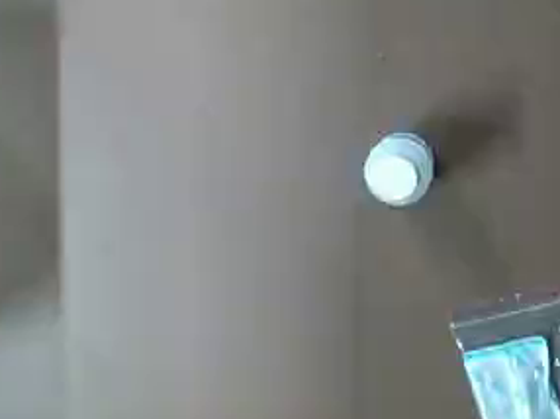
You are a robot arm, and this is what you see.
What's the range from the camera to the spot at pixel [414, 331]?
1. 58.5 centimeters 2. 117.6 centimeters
1. 58.5 centimeters
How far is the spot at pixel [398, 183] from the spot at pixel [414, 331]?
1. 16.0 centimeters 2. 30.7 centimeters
1. 16.0 centimeters
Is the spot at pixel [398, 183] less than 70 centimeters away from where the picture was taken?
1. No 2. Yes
2. Yes
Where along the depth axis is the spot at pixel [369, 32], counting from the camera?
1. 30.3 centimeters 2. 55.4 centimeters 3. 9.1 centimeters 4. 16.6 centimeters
2. 55.4 centimeters
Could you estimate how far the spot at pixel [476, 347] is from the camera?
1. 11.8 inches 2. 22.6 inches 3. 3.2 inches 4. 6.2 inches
2. 22.6 inches
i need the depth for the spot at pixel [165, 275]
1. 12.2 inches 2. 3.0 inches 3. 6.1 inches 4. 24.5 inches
4. 24.5 inches
